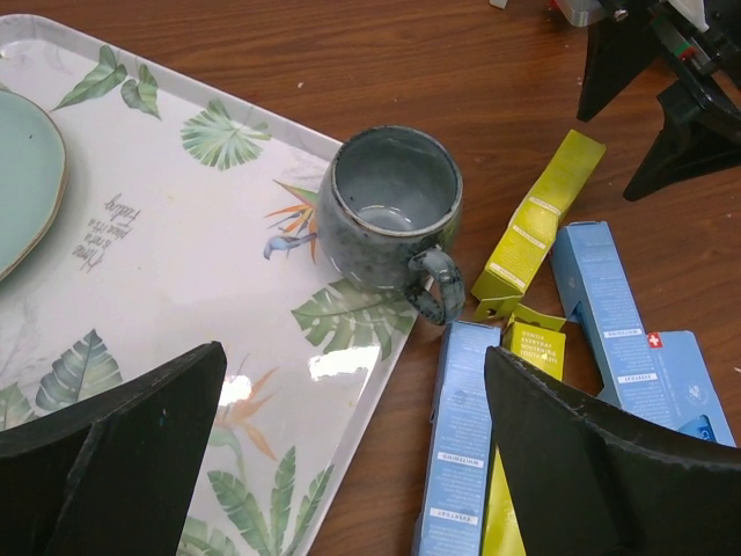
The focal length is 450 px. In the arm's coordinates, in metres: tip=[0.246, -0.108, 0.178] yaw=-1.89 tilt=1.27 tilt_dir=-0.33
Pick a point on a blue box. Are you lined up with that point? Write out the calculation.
Blue box: pixel (463, 452)
Where the gripper would land if lowered straight down: (350, 420)
Gap right in the picture ≈ 0.066 m
Gap up in the picture ≈ -0.021 m
Picture right, in the arm's axes = (cos(yaw), sin(yaw)) = (cos(-1.89), sin(-1.89)) = (-0.314, -0.949)
Picture up, in the arm's axes = (-sin(yaw), cos(yaw)) = (0.949, -0.314)
Move = gap right × picture right + gap up × picture up = 0.066 × (-0.314, -0.949) + (-0.021) × (0.949, -0.314) = (-0.041, -0.056) m
Goal = tip + move = (0.246, -0.108) + (-0.041, -0.056) = (0.205, -0.164) m
Distance to move = √((-0.041)² + (-0.056)²) = 0.069 m
Lined up (within 0.02 m)? 0.069 ≥ 0.02, so no
